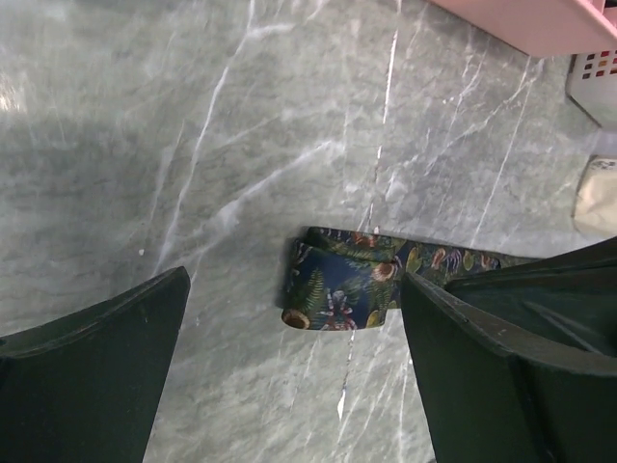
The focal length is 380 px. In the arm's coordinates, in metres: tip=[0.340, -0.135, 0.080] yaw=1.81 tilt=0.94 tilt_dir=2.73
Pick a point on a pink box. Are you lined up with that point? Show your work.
Pink box: at (543, 28)
Spot straight below the gripper: (214, 248)
Error right in the image ≈ 0.250 m
Error up in the image ≈ 0.150 m
Image right, in the arm's axes = (cos(yaw), sin(yaw)) = (cos(1.81), sin(1.81)) = (-0.237, 0.972)
Image up, in the arm's axes = (-sin(yaw), cos(yaw)) = (-0.972, -0.237)
Move = error right × image right + error up × image up = 0.250 × (-0.237, 0.972) + 0.150 × (-0.972, -0.237) = (-0.205, 0.207) m
New position = tip + move = (0.340, -0.135) + (-0.205, 0.207) = (0.135, 0.072) m
Length of the move = √((-0.205)² + 0.207²) = 0.291 m
Lined up (within 0.02 m)? 0.291 ≥ 0.02, so no
